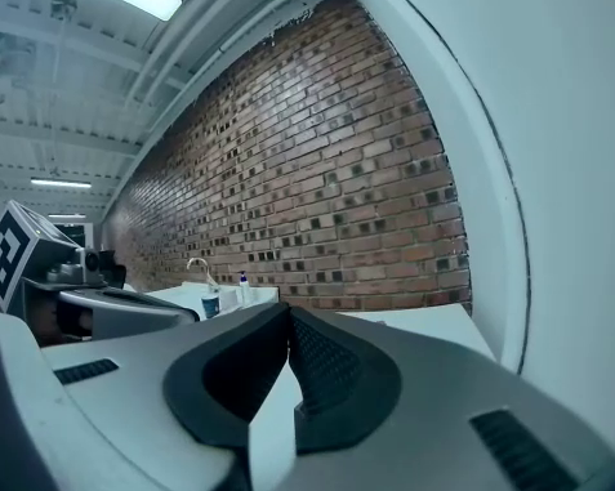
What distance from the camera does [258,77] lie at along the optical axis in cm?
94.1

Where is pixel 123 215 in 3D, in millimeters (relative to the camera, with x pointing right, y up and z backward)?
(-3455, 422, -2738)

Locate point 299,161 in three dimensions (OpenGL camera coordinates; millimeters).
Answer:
(-34, 400, -872)

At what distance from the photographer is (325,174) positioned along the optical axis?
0.819m

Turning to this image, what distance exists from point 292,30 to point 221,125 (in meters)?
0.828

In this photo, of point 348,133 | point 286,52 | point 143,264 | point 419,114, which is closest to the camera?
point 419,114

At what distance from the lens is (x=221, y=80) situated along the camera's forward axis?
3.701ft

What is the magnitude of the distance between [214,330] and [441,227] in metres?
0.767

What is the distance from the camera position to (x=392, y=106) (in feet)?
2.102

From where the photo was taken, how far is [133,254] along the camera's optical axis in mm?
2385

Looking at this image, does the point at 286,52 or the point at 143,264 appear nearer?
the point at 286,52

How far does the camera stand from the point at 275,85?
2.917 feet

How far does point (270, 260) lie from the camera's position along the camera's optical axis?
40.17 inches

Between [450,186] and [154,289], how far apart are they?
281.1 cm

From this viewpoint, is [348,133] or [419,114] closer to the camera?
[419,114]

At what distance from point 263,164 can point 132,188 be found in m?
2.977

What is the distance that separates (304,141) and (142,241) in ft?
8.333

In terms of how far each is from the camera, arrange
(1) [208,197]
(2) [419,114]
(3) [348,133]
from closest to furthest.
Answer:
(2) [419,114] → (3) [348,133] → (1) [208,197]

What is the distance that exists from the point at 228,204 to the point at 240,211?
0.407 ft

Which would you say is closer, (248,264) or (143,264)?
(248,264)

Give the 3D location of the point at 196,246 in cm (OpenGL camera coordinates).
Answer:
(-84.6, -3.1, -136.7)

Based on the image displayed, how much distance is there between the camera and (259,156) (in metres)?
0.989

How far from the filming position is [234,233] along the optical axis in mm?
1139
